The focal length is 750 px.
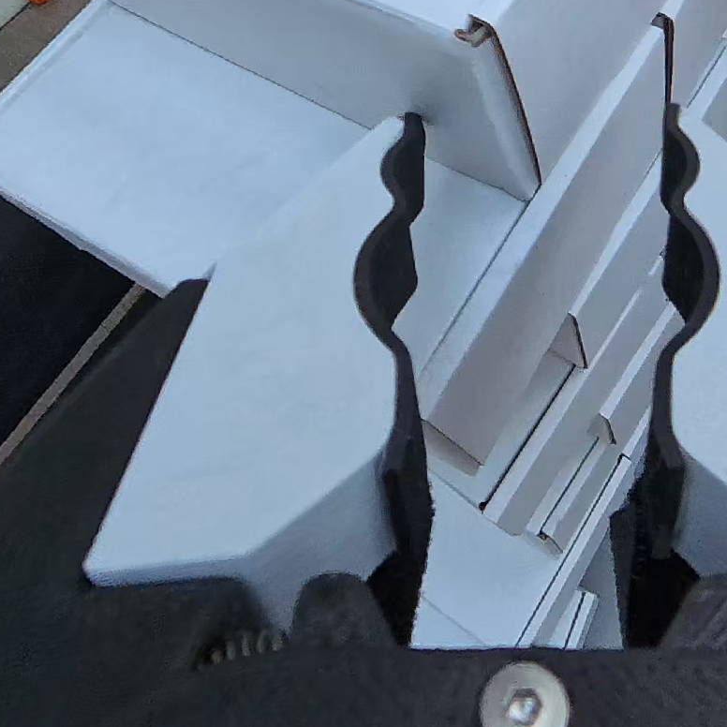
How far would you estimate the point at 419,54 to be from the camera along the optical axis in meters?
0.124

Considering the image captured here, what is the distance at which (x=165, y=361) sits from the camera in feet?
0.300

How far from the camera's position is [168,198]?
7.40 inches

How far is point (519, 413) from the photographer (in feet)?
0.813

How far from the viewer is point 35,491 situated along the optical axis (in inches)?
3.24

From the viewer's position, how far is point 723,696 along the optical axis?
2.09 inches

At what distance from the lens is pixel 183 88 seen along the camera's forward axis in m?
0.197

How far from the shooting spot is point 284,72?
0.173 meters
